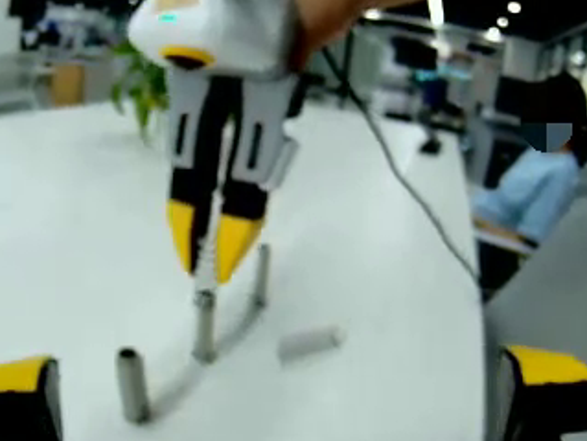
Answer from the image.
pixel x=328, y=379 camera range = 27.1 centimeters
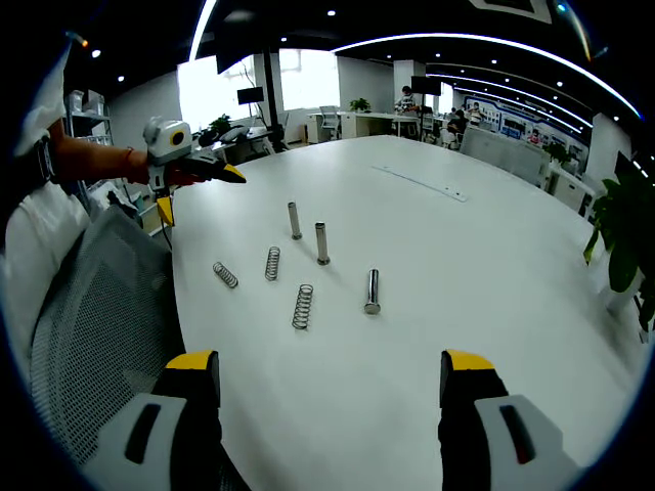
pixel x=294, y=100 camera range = 402.3 centimeters
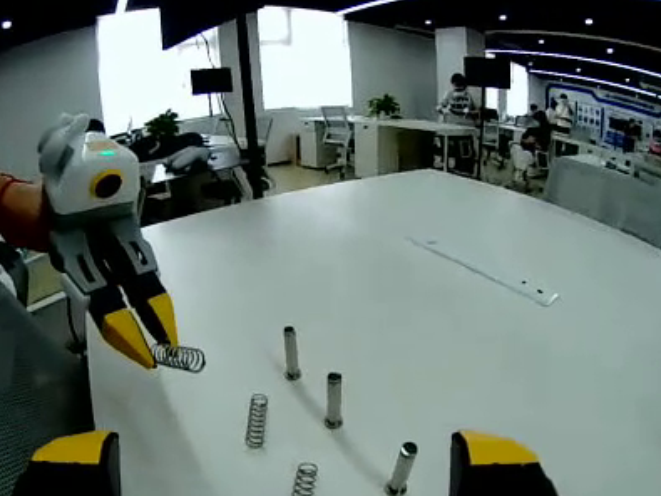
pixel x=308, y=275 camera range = 54.4 centimeters
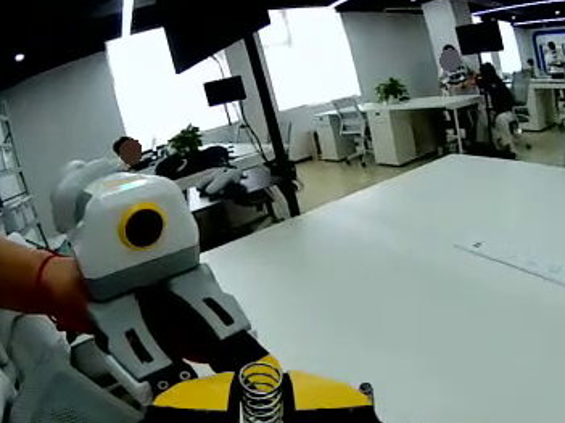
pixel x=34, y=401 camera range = 22.4 centimeters
